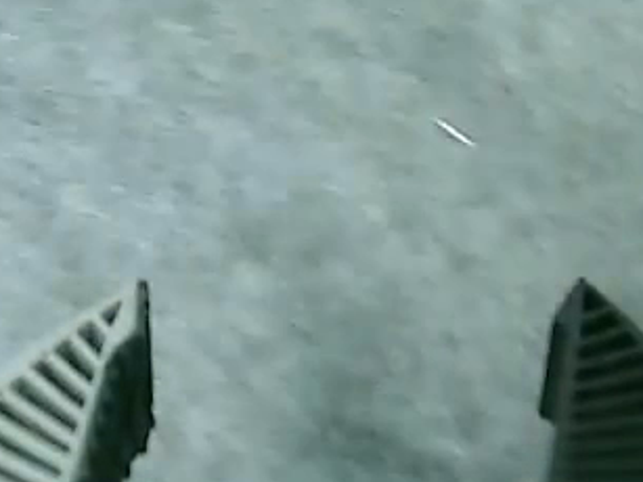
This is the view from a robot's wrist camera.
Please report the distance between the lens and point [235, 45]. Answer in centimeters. Close to 16.9 centimeters.
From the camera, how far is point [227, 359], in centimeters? 16.3 centimeters or so.
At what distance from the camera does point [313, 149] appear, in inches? Around 6.5 inches.
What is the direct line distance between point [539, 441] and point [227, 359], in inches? Somewhere around 2.1 inches.
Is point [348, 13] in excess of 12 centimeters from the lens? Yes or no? Yes.
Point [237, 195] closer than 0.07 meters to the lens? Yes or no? No.
